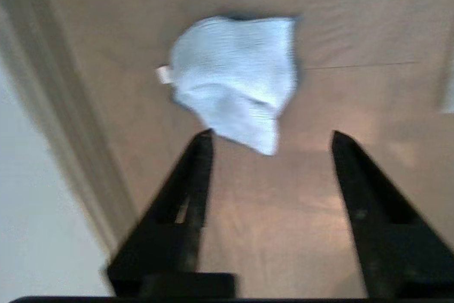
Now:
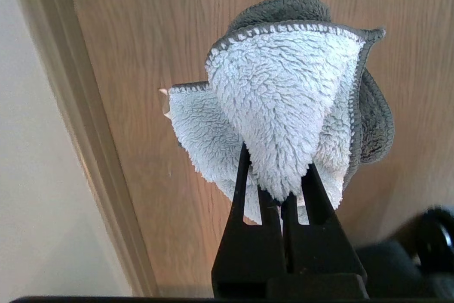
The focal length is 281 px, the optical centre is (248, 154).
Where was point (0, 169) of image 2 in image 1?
out of view
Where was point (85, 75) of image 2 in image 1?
[116, 204]
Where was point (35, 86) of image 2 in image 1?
[69, 242]
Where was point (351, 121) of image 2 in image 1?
moved
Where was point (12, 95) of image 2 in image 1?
[47, 266]
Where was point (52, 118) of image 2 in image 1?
[86, 262]
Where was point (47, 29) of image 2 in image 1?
[78, 183]
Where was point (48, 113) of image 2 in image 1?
[82, 259]
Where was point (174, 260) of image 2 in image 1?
out of view
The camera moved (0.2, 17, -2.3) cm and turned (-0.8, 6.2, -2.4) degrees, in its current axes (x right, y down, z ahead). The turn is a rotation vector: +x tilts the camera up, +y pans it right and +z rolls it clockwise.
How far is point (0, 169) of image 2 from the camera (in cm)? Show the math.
Match in image 1: out of view, so can't triangulate
Estimated depth ≈ 28.7 cm
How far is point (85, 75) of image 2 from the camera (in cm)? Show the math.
Match in image 1: (116, 204)
Lens distortion: small
With the camera's turn undone = (116, 204) rotated by (0.8, -6.2, 2.4) degrees = (75, 196)
Disparity in y = 196 − 75 = 121 px
Pixels from centre = 196 − 154 = 42 px
Depth = (focal length × move down − pixels from centre × move ahead) / disparity = (281 × 17 − 42 × (-2.3)) / 121 = (4777 − (-96.6)) / 121 = 4873.6 / 121 = 40.3 cm
